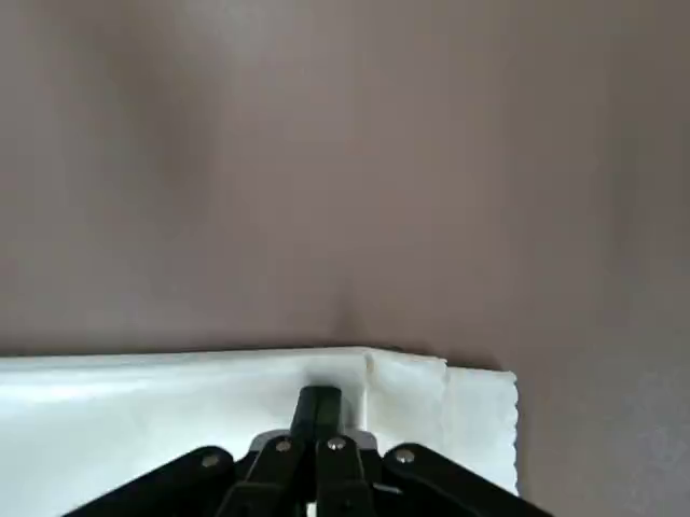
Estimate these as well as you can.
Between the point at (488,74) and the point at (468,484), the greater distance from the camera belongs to the point at (488,74).
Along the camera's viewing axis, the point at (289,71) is 0.168 m out.
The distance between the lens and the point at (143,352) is 0.164 m.
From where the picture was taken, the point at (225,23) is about 0.172 m away.
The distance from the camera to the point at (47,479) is 0.167 m.
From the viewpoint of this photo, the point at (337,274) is 0.160 m away.
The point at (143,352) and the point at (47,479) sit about 0.066 m from each other.
